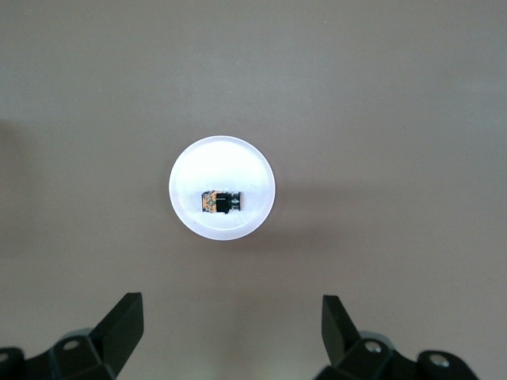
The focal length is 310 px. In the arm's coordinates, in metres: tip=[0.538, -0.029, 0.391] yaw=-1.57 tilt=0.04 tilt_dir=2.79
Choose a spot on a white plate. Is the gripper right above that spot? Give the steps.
White plate: at (224, 164)
Spot straight below the gripper: (250, 191)
Gap right in the image: about -0.045 m
Gap up in the image: about 0.049 m
Image right, in the arm's axes = (cos(yaw), sin(yaw)) = (cos(-1.57), sin(-1.57)) = (0.001, -1.000)
Image up, in the arm's axes = (-sin(yaw), cos(yaw)) = (1.000, 0.001)
Move = gap right * image right + gap up * image up = -0.045 * (0.001, -1.000) + 0.049 * (1.000, 0.001) = (0.049, 0.045) m
New position = tip + move = (0.538, -0.029) + (0.049, 0.045) = (0.587, 0.016) m
Length of the move = sqrt(0.049^2 + 0.045^2) = 0.067 m
Lined up (within 0.02 m)? 0.067 >= 0.02, so no
